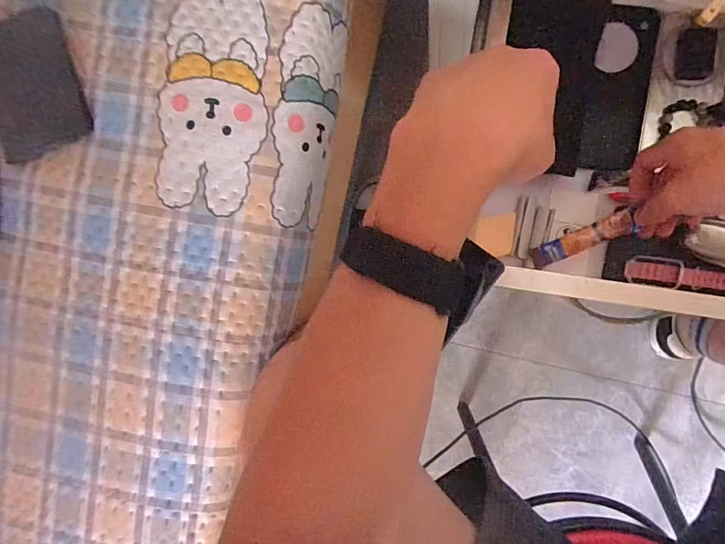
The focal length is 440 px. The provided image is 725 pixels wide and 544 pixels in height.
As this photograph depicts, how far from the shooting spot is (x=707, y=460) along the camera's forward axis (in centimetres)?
71.3

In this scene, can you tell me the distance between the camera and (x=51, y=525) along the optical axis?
41.2cm

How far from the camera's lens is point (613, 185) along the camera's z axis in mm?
429

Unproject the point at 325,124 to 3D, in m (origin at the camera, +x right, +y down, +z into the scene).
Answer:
(-0.030, -0.127, 0.385)

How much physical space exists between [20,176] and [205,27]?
199mm

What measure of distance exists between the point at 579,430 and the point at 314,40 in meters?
0.768

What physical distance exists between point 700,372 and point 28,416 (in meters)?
0.950

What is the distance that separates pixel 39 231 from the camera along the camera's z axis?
0.393 meters

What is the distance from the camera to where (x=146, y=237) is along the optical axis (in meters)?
0.374

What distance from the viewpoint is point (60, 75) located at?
1.237 ft

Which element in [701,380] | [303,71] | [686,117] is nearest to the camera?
[303,71]

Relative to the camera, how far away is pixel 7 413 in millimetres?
408

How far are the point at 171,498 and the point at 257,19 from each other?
0.397 m

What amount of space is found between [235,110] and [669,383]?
82.2cm

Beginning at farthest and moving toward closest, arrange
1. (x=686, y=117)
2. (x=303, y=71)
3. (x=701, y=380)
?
(x=701, y=380), (x=686, y=117), (x=303, y=71)

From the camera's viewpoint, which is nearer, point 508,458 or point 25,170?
point 25,170

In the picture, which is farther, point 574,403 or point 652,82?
point 574,403

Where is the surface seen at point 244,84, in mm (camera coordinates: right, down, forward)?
(-89, -146, 353)

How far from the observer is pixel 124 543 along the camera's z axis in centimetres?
39.5

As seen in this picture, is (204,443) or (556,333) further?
(556,333)

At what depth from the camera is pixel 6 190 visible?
399mm

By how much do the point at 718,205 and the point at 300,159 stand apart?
1.053 ft

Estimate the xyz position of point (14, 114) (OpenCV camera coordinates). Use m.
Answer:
(-0.281, -0.128, 0.388)
